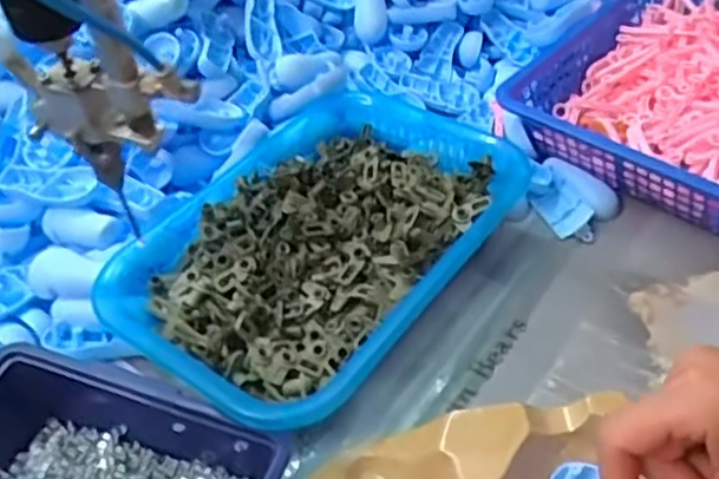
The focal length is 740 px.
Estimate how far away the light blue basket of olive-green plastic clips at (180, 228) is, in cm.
49.2
